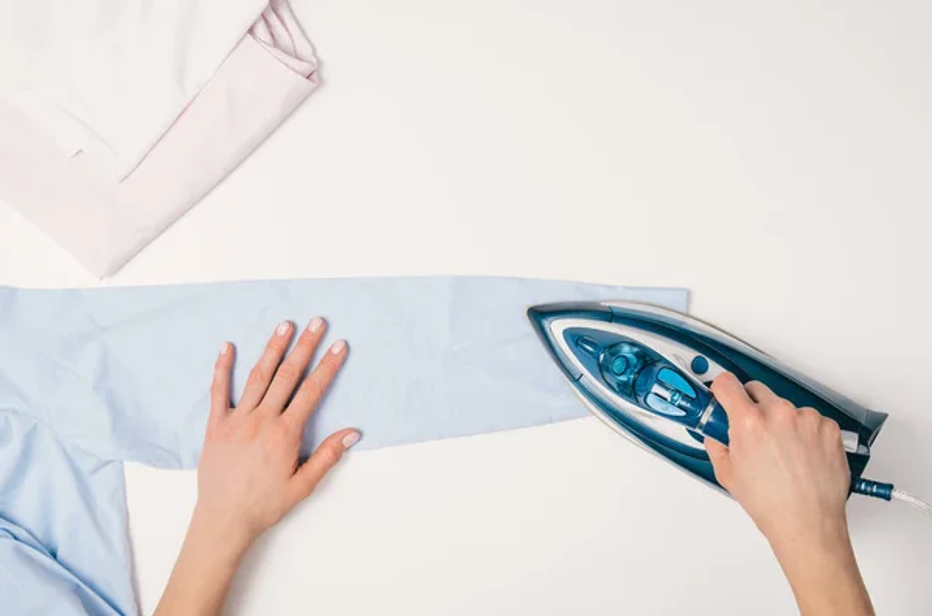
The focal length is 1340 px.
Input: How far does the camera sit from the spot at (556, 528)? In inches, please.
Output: 43.4
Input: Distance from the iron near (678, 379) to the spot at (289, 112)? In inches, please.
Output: 14.9
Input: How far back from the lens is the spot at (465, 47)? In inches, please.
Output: 43.4
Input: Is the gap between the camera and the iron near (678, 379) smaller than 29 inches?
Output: no
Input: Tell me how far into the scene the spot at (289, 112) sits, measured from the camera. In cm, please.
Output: 108.9
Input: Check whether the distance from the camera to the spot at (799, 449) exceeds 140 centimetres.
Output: no
